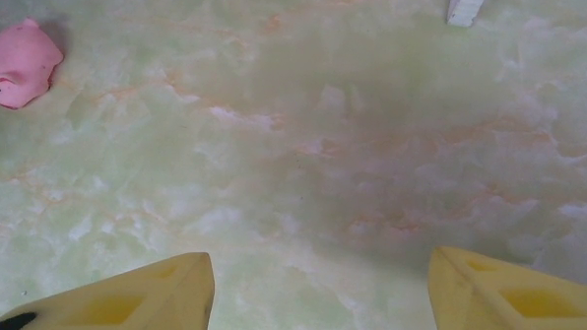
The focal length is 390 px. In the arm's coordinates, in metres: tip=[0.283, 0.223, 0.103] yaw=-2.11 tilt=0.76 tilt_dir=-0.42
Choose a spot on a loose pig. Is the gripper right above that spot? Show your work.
Loose pig: at (24, 65)
Spot straight below the gripper: (343, 257)
Gap right in the image ≈ -0.164 m
Gap up in the image ≈ 0.099 m
Image right, in the arm's axes = (cos(yaw), sin(yaw)) = (cos(-2.11), sin(-2.11)) = (-0.513, -0.858)
Image up, in the arm's axes = (-sin(yaw), cos(yaw)) = (0.858, -0.513)
Move = gap right × image right + gap up × image up = -0.164 × (-0.513, -0.858) + 0.099 × (0.858, -0.513) = (0.169, 0.090) m
Goal = tip + move = (0.283, 0.223) + (0.169, 0.090) = (0.452, 0.313) m
Length of the move = √(0.169² + 0.090²) = 0.191 m
Lined up (within 0.02 m)? 0.191 ≥ 0.02, so no
